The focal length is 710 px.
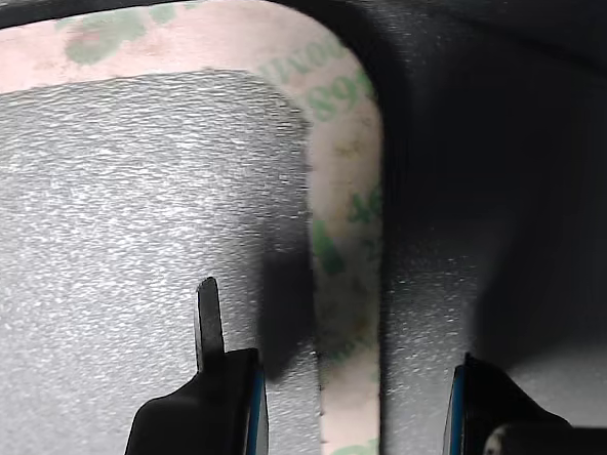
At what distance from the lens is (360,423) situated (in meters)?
0.132

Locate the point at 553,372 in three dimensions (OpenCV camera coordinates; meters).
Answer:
(0.049, 0.028, 0.128)

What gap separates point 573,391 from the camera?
0.130 m

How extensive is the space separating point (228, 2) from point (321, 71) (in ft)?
0.058

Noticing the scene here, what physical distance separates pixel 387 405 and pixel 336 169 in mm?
50

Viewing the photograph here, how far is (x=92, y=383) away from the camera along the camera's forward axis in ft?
0.449

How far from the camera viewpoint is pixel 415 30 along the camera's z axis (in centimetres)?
10.0

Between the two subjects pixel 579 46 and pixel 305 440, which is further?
pixel 305 440

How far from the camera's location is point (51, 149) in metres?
0.113

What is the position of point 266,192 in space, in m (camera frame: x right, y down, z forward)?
(-0.006, -0.006, 0.114)

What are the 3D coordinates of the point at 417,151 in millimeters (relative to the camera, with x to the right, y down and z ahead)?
(18, -12, 109)

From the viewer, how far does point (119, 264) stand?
0.403 ft

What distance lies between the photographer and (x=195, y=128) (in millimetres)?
110

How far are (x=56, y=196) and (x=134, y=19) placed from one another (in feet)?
0.117

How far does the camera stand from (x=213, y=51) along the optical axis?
4.02 inches

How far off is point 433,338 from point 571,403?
0.118 ft

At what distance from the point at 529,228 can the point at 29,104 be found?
0.287 feet

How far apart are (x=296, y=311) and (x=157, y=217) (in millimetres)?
29

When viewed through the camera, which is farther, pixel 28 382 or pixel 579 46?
pixel 28 382

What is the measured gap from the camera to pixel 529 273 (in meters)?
0.118
